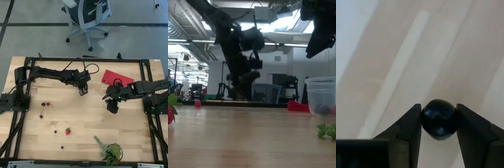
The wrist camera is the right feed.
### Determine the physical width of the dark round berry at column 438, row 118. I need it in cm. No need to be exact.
2 cm.

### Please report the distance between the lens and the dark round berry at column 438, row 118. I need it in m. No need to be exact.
0.09 m.

